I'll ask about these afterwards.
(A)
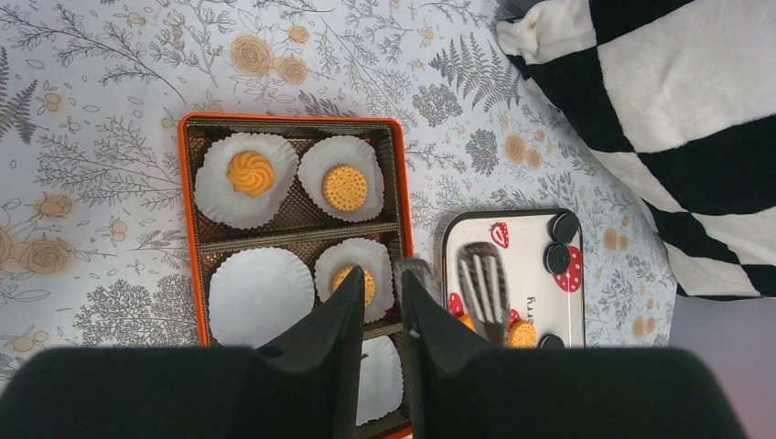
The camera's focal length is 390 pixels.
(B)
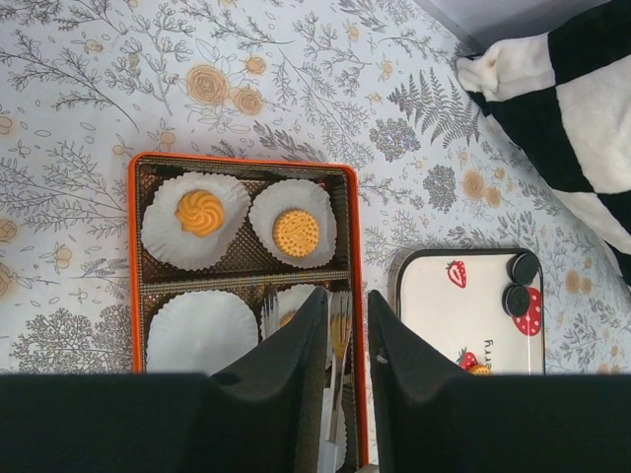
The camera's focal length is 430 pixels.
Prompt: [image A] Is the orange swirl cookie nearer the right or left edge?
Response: left

